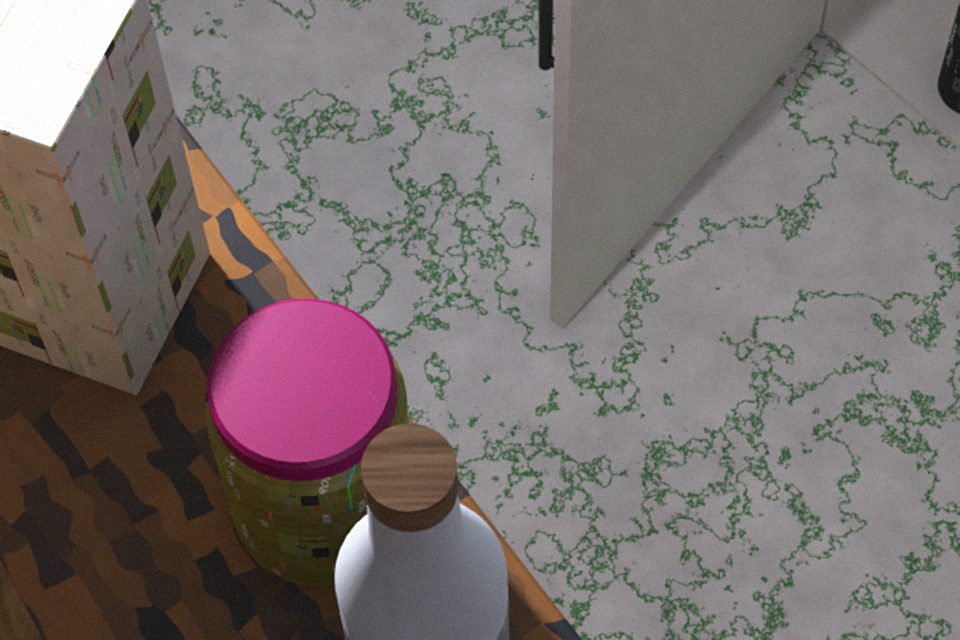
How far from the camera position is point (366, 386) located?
87.8 centimetres

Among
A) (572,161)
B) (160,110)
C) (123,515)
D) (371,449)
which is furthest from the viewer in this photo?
(572,161)

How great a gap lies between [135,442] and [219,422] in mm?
137

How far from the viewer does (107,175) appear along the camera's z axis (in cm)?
89.1

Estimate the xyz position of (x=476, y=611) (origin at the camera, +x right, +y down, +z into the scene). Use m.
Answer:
(-0.001, 0.099, 0.805)

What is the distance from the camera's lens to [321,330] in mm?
889

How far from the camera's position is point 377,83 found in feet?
7.24

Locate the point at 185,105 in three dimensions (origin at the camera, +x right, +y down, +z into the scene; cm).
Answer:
(-27.4, -19.9, 220.1)

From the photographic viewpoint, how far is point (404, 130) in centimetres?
218.4

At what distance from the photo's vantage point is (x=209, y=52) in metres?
2.23

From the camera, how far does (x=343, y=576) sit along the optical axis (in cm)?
81.3

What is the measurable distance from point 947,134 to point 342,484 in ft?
4.56

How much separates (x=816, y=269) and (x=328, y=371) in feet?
4.20

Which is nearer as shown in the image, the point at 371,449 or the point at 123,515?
the point at 371,449

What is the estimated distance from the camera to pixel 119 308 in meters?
0.95

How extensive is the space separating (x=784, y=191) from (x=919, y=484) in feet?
1.00
